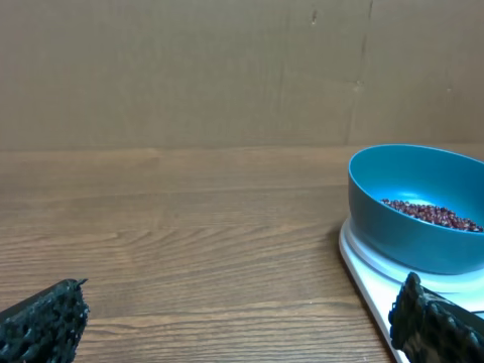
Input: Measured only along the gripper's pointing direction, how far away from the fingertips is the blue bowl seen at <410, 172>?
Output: approx. 0.286 m
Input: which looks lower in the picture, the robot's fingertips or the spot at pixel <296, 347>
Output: the spot at pixel <296, 347>
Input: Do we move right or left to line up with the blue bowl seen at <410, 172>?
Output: right
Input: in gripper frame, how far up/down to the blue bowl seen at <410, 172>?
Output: 0.089 m down
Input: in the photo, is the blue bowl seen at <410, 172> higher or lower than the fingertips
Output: higher
